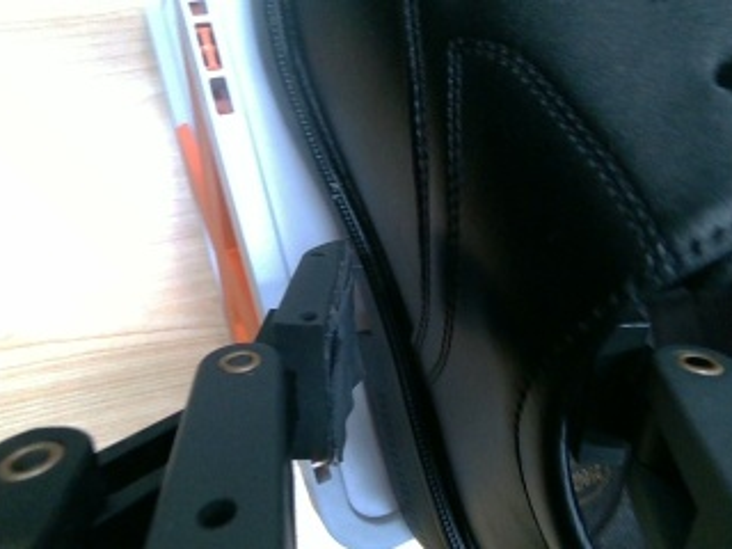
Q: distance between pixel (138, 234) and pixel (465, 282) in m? around 0.235 m
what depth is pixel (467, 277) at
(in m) around 0.104 m
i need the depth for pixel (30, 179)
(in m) around 0.267 m
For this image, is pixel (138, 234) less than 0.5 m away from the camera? yes
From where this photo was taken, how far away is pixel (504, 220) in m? around 0.092 m
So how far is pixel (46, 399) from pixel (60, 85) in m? around 0.168 m
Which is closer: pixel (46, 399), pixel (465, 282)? pixel (465, 282)
